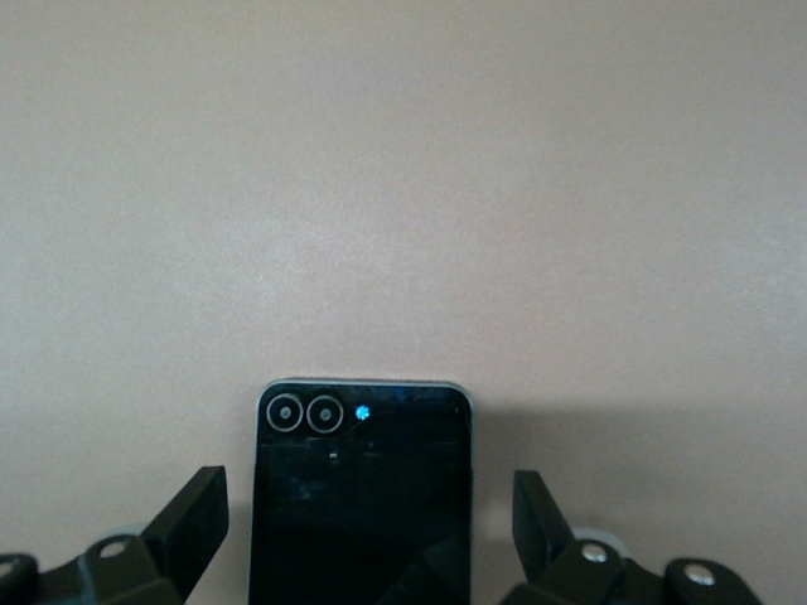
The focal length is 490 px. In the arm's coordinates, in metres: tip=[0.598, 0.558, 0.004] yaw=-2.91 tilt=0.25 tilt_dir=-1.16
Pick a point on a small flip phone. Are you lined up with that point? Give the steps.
Small flip phone: pixel (363, 504)
Where the gripper would land: (374, 481)
Offset right in the image ~ -0.003 m
Offset up in the image ~ -0.005 m
Image right, in the arm's axes = (cos(yaw), sin(yaw)) = (cos(-2.91), sin(-2.91)) = (-0.973, -0.230)
Image up, in the arm's axes = (-sin(yaw), cos(yaw)) = (0.230, -0.973)
Move = offset right * image right + offset up * image up = -0.003 * (-0.973, -0.230) + (-0.005) * (0.230, -0.973) = (0.002, 0.006) m
Goal = tip + move = (0.598, 0.558) + (0.002, 0.006) = (0.600, 0.564) m
Distance to move = sqrt(0.002**2 + 0.006**2) = 0.006 m
Lined up (within 0.02 m)? 0.006 < 0.02, so yes
